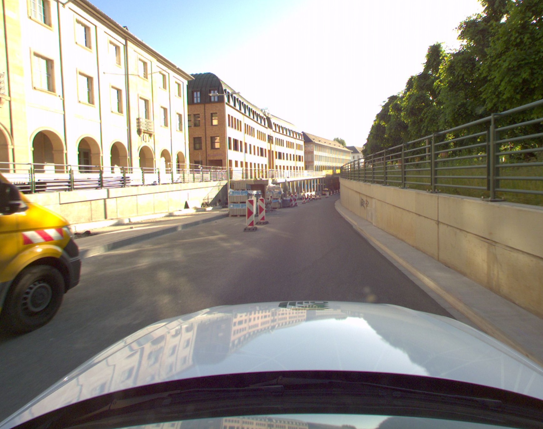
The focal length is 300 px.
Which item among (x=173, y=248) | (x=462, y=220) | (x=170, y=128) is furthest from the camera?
(x=170, y=128)

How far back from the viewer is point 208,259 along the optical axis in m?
6.97

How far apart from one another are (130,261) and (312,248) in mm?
4231

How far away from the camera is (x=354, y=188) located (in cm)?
1689

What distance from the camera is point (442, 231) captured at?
5264mm

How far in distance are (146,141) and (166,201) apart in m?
8.97

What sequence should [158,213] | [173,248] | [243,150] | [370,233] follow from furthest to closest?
[243,150] → [158,213] → [370,233] → [173,248]

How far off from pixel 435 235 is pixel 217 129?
4728 centimetres

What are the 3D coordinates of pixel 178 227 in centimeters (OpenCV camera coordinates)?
(-365, 46, 1268)

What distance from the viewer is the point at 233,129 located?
52400 mm

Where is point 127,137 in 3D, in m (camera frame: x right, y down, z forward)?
(-12.40, -6.71, 27.21)

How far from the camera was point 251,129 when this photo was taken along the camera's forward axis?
63.2 meters

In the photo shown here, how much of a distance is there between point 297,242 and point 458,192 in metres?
4.38

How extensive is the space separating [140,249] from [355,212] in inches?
481

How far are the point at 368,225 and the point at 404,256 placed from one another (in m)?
5.27

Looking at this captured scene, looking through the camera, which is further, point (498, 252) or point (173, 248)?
point (173, 248)

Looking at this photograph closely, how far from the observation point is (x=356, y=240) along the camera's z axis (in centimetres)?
883

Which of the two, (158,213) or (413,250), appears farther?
(158,213)

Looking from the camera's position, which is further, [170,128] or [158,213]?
[170,128]

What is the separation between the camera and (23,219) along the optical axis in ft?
11.6

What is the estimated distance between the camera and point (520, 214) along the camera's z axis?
3.24 metres

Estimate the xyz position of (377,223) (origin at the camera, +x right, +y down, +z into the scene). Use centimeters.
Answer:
(381, 32, 1061)

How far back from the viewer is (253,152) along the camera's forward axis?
2536 inches
